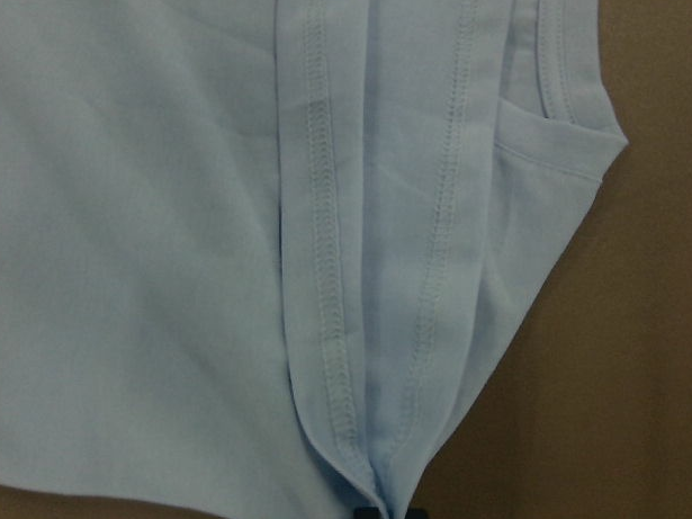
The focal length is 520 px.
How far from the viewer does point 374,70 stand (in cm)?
20.2

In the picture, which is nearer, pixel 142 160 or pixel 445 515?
pixel 445 515

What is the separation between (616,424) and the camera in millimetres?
181

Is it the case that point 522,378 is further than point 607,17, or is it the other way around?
point 607,17

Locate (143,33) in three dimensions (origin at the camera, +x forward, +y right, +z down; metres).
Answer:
(0.206, -0.080, -0.090)

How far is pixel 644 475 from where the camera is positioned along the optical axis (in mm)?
178

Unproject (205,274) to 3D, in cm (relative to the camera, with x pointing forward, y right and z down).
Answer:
(18.6, -5.0, 0.5)

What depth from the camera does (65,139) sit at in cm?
19.8

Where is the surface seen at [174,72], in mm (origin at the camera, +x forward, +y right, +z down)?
(203, -67, -73)

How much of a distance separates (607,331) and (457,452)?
69 mm

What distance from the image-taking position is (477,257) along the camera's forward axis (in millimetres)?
186

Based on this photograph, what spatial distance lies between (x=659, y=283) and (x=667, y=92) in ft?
0.25

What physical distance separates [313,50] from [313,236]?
7.6 centimetres

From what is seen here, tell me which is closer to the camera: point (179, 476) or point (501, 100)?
point (179, 476)

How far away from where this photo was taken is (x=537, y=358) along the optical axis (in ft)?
0.61

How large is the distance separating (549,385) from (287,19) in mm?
169

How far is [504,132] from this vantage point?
198 millimetres

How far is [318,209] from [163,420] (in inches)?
3.58

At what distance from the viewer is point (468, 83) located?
7.93 inches

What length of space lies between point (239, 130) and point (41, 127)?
76 millimetres

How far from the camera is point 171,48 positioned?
20.5cm
